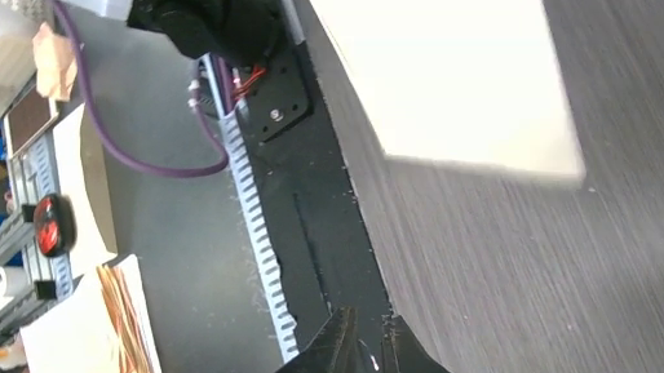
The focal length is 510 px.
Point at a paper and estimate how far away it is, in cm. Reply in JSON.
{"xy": [54, 57], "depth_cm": 63.7}
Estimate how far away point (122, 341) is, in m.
0.570
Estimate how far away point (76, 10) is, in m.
0.685
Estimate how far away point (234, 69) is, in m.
0.516
